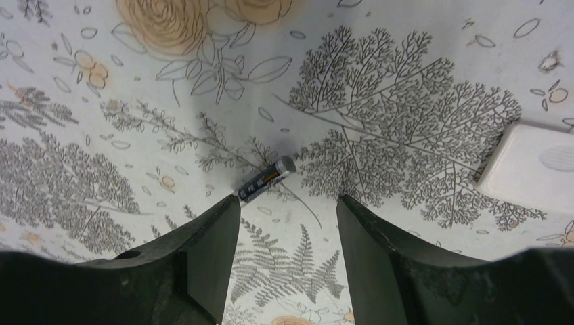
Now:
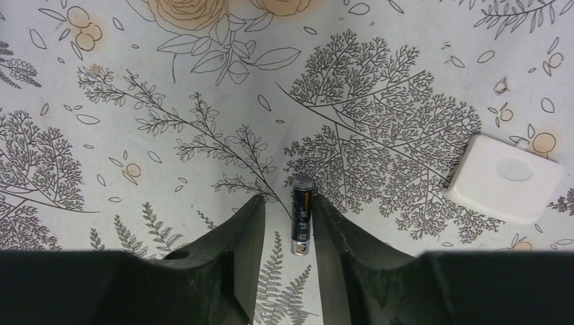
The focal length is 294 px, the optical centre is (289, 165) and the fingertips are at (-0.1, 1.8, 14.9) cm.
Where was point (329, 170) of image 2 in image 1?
[343, 171]
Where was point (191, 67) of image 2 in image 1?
[189, 90]
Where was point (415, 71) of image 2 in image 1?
[429, 60]
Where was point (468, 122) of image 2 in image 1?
[503, 109]
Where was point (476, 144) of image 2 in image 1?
[514, 134]
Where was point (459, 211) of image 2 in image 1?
[495, 201]
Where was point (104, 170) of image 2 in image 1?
[146, 183]
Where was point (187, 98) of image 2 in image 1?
[194, 118]
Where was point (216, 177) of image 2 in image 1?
[237, 182]
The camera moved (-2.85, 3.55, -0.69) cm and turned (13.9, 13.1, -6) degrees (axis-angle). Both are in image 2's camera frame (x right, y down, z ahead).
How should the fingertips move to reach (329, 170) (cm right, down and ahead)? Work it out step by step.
Match in image 1: (343, 171)
Lens distortion: small
Without the rotation = (343, 171) rotated by (-13.9, -13.1, 6) degrees = (271, 246)
Parallax in y = 246 - 170 = 76 px
Pixels from centre = 246 - 165 = 81 px
Depth = (focal length * move down - pixels from centre * move ahead) / parallax = (294 * 3.55 - 81 * (-0.69)) / 76 = (1043.7 - (-55.89)) / 76 = 1099.59 / 76 = 14.5 cm
Right of the camera = (x - centre x) * depth / focal length = (329 - 289) * 14.5 / 294 = 2.0 cm
Down from the camera = (y - centre y) * depth / focal length = (170 - 165) * 14.5 / 294 = 0.2 cm
From the fingertips = (right, down, depth) - fingertips = (2.0, 0.2, 14.5) - (-0.1, 1.8, 14.9) = (2.1, -1.6, -0.4) cm
Would the fingertips close on that exact spot? maybe
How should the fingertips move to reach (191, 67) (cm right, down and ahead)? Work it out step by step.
Match in image 1: (189, 90)
Lens distortion: small
Without the rotation = (189, 90) rotated by (-13.9, -13.1, 6) degrees = (117, 145)
Parallax in y = 145 - 67 = 78 px
Pixels from centre = 145 - 165 = -20 px
Depth = (focal length * move down - pixels from centre * move ahead) / parallax = (294 * 3.55 - (-20) * (-0.69)) / 78 = (1043.7 - 13.8) / 78 = 1029.9 / 78 = 13.2 cm
Right of the camera = (x - centre x) * depth / focal length = (191 - 289) * 13.2 / 294 = -4.4 cm
Down from the camera = (y - centre y) * depth / focal length = (67 - 165) * 13.2 / 294 = -4.4 cm
From the fingertips = (right, down, depth) - fingertips = (-4.4, -4.4, 13.2) - (-0.1, 1.8, 14.9) = (-4.3, -6.2, -1.7) cm
Would the fingertips close on that exact spot? no
